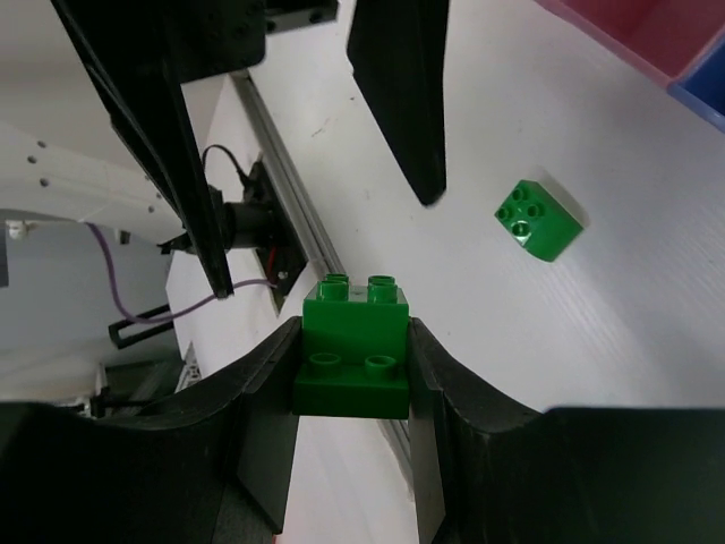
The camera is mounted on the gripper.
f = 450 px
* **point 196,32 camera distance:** 15 centimetres.
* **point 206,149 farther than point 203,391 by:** 72 centimetres.
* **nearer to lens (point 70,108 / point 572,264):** Point 572,264.
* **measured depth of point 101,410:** 223 centimetres.
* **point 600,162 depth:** 27 centimetres.
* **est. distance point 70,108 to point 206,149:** 21 centimetres.
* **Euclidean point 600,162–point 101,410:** 260 centimetres.
